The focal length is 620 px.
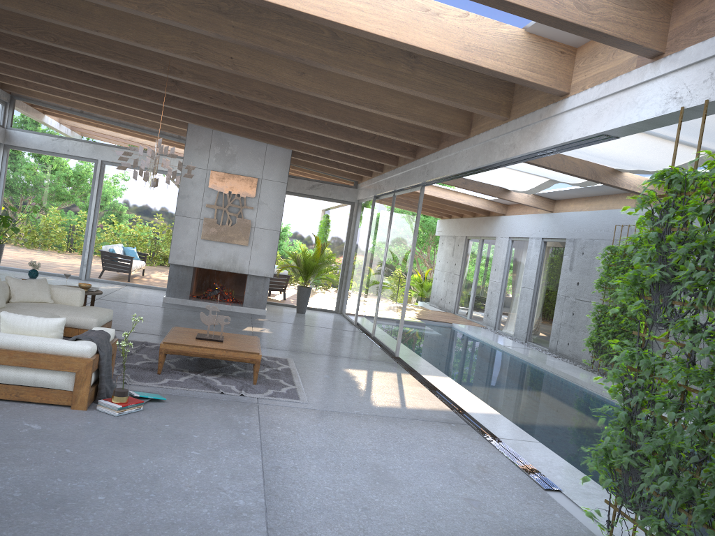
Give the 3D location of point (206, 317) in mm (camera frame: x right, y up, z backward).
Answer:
(-1706, -556, -6988)

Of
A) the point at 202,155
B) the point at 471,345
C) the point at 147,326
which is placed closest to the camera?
the point at 147,326

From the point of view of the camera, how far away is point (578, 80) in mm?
4996

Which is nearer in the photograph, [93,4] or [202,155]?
[93,4]

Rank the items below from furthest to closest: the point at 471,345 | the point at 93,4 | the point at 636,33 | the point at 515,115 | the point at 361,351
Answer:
the point at 471,345 → the point at 361,351 → the point at 93,4 → the point at 515,115 → the point at 636,33

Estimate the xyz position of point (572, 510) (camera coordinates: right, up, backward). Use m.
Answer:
(1.53, -1.73, -4.43)

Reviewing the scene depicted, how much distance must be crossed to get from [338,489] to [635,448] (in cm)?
187

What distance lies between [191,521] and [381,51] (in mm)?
4493

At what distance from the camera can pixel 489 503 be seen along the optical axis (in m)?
4.29

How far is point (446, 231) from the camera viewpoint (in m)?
21.3

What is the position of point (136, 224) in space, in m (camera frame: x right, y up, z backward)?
(-4.96, 0.98, -13.91)

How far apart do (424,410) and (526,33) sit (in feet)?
12.6

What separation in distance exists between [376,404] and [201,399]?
186cm

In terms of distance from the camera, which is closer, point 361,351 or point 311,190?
point 361,351

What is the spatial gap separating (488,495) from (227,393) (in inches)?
110

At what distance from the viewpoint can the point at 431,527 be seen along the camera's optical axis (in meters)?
3.76

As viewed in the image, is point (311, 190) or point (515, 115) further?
point (311, 190)

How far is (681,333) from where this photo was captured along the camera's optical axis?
344 cm

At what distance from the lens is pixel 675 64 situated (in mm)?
3832

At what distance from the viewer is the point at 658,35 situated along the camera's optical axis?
3.93m

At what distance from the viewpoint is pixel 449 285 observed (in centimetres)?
2021

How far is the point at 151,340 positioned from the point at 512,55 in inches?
226

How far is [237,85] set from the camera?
8044mm
